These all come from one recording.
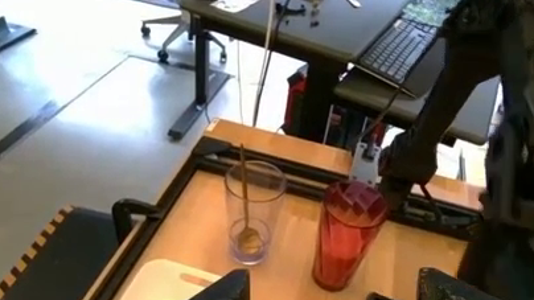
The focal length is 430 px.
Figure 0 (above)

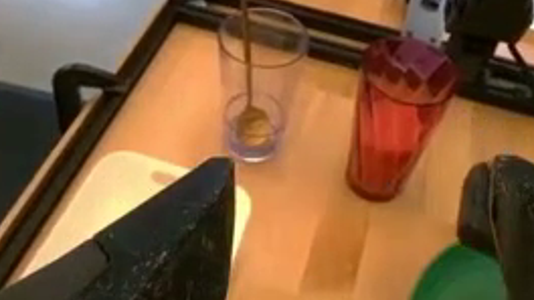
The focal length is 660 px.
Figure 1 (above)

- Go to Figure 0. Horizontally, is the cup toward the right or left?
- Right
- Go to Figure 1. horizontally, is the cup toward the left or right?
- Right
